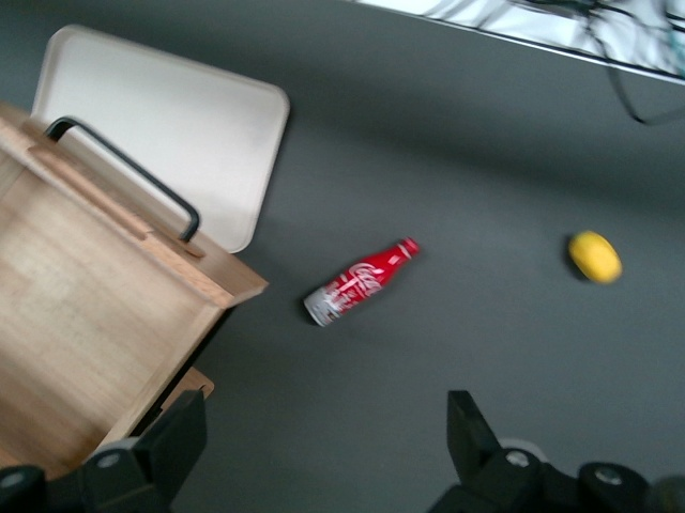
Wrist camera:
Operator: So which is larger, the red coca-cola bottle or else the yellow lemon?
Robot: The red coca-cola bottle wins.
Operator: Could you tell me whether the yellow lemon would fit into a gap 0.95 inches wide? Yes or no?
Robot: no
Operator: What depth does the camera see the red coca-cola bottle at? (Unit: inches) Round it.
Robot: That's 24 inches.
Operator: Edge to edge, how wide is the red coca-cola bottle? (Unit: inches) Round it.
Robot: I'd estimate 2 inches.
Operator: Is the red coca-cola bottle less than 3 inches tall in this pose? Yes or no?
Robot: yes
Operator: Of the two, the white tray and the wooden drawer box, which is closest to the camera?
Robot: The wooden drawer box is closest.
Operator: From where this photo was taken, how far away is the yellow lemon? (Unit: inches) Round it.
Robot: Approximately 24 inches.
